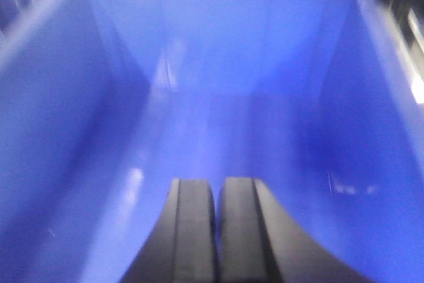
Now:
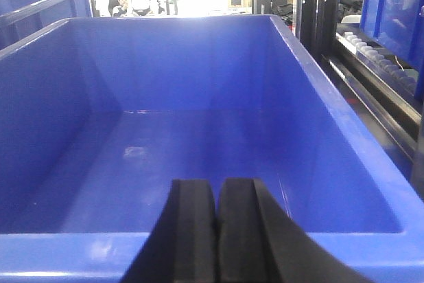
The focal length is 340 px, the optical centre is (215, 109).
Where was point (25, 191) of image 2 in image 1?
[39, 220]
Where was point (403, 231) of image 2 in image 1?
out of view
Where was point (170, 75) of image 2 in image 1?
[210, 52]
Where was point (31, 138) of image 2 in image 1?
[41, 157]
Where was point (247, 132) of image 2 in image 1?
[300, 139]
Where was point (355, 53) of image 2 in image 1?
out of view
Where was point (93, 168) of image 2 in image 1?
[117, 180]
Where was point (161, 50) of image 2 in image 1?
[201, 21]
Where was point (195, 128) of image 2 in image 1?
[236, 123]
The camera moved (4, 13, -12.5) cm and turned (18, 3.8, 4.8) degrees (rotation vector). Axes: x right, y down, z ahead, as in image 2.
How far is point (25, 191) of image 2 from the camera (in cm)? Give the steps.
Match in image 1: (39, 220)
Lens distortion: small
Without the rotation = (39, 220) rotated by (-18, -3.8, -4.8) degrees = (-11, 386)
Disparity in y = 386 - 191 = 195 px
Pixels from centre = 386 - 109 = 277 px
Depth = (focal length * move down - pixels from centre * move ahead) / disparity = (340 * 13 - 277 * (-12.5)) / 195 = (4420 - (-3462.5)) / 195 = 7882.5 / 195 = 40.4 cm
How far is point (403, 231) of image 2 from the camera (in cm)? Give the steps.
Match in image 1: out of view, so can't triangulate
Depth ≈ 14.8 cm
